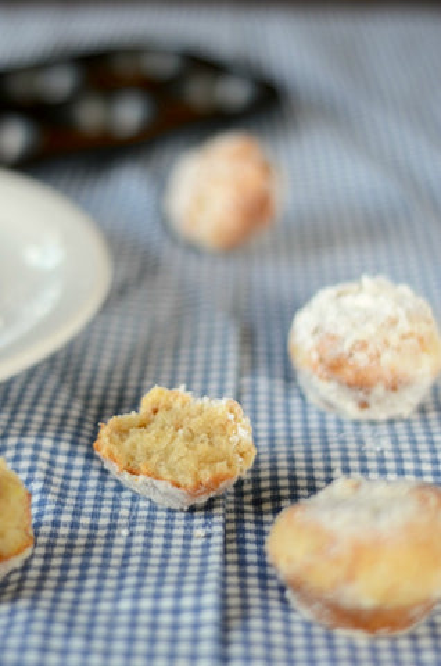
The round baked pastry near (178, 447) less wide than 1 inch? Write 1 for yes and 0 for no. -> 0
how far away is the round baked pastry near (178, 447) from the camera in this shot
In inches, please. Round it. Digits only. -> 13
